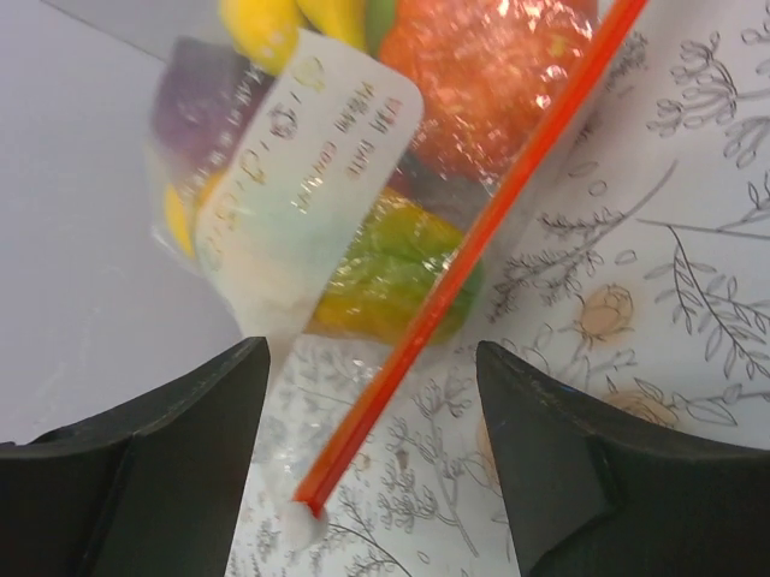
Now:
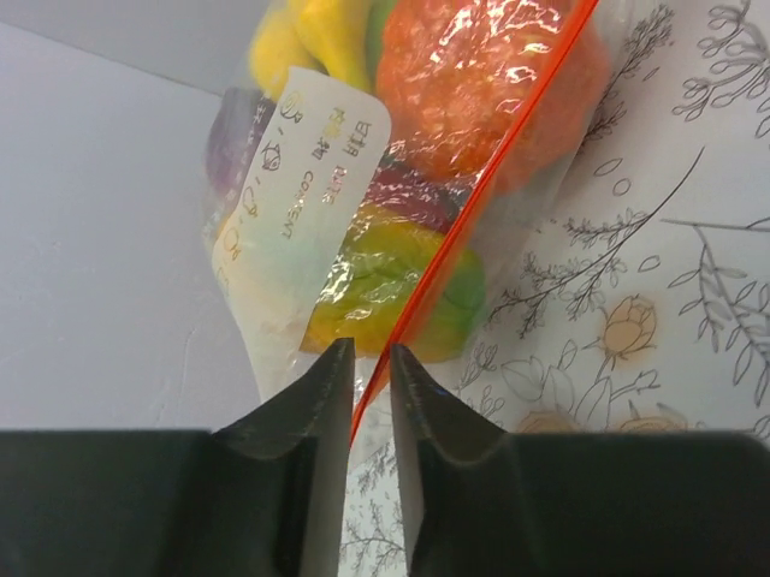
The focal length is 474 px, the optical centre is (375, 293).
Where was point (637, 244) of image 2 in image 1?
[613, 240]
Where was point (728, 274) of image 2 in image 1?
[700, 268]
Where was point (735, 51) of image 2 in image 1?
[705, 81]
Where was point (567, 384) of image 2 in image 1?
[542, 363]
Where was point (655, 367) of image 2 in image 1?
[631, 347]
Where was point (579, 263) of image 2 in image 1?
[554, 254]
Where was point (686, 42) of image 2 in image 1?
[659, 68]
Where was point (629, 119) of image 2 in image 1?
[605, 129]
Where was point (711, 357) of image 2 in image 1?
[685, 338]
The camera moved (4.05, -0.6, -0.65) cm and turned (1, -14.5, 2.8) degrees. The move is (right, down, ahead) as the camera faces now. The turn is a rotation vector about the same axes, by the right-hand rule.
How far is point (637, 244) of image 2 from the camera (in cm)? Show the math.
Match in image 1: (613, 240)
Lens distortion: small
Without the rotation = (613, 240) rotated by (-1, 14.5, -2.8) degrees = (785, 222)
Shift in x = 785 - 637 = 148 px
Pixels from centre = 785 - 375 = 410 px
Depth = (focal length * move right - pixels from centre * move ahead) / shift = (474 * 4.05 - 410 * (-0.65)) / 148 = (1919.7 - (-266.5)) / 148 = 2186.2 / 148 = 14.8 cm
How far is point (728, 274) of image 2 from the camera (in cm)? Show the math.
Match in image 1: (700, 268)
Lens distortion: small
Without the rotation = (700, 268) rotated by (-1, 14.5, -2.8) degrees = (916, 248)
Shift in x = 916 - 728 = 188 px
Pixels from centre = 916 - 375 = 541 px
Depth = (focal length * move right - pixels from centre * move ahead) / shift = (474 * 4.05 - 541 * (-0.65)) / 188 = (1919.7 - (-351.65)) / 188 = 2271.35 / 188 = 12.1 cm
